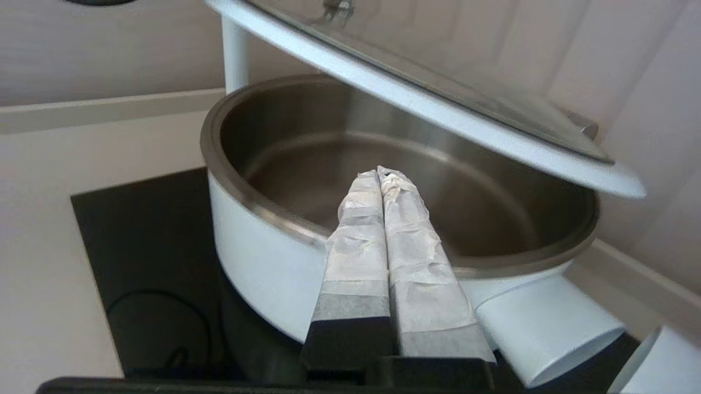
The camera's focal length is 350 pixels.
### Could you tell me how far apart the surface at (x=35, y=113) and the stub handle located at (x=547, y=328) really are in centimetres? Number only.
58.4

### Say how far the surface at (x=523, y=230) is from the surface at (x=482, y=285). Answer in centimetres. Number only.
17.5

### In the actual world, the surface at (x=572, y=295) is how far from the surface at (x=362, y=336) in centimetres? Number only.
18.7

